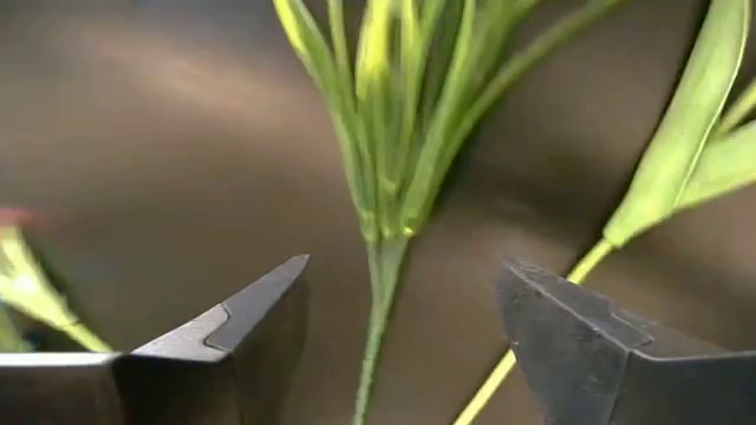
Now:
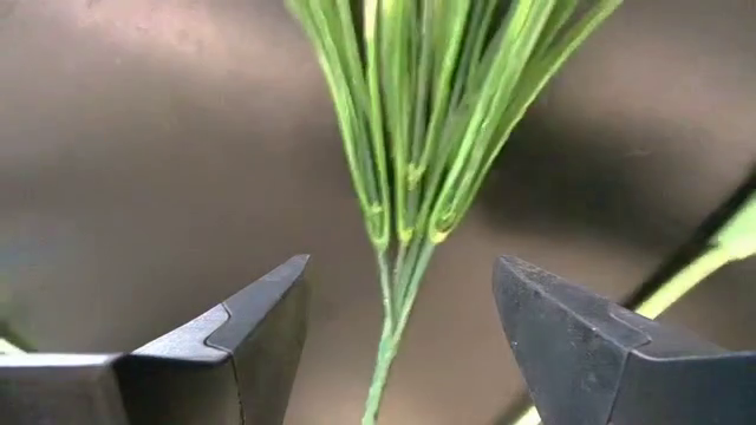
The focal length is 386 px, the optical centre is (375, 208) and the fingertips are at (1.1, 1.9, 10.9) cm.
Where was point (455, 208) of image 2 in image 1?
[418, 209]
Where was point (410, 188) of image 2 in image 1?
[390, 198]
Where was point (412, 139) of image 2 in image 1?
[393, 162]
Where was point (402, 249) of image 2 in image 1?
[385, 243]
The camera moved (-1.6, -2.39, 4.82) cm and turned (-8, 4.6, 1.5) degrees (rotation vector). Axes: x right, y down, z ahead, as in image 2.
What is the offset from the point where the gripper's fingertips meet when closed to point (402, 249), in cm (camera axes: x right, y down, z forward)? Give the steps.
In image 1: (385, 243)
Lens distortion: small
With the camera's turn undone = (385, 243) rotated by (8, -4.6, -1.5) degrees = (354, 189)
Parallax in y = 189 − 249 = -60 px
Pixels from centre = 189 − 208 = -19 px
Depth = (focal length × move down − pixels from centre × move ahead) ÷ parallax = (386 × (-2.39) − (-19) × 4.82) ÷ (-60) = (-922.54 − (-91.58)) ÷ (-60) = -830.96 ÷ (-60) = 13.8 cm
Right of the camera = (x − centre x) × depth ÷ focal length = (402 − 375) × 13.8 ÷ 386 = 1.0 cm
Down from the camera = (y − centre y) × depth ÷ focal length = (249 − 208) × 13.8 ÷ 386 = 1.5 cm
From the fingertips = (right, down, depth) − fingertips = (1.0, 1.5, 13.8) − (1.1, 1.9, 10.9) = (-0.1, -0.4, 2.9) cm
Would the fingertips close on that exact spot? no
